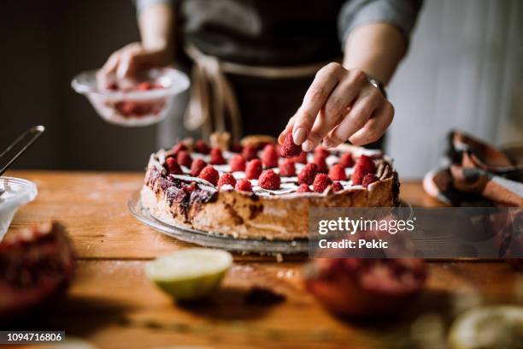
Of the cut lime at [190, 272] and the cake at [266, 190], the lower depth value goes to the cut lime.
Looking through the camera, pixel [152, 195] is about 747 millimetres away.
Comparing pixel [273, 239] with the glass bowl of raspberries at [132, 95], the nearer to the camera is pixel [273, 239].
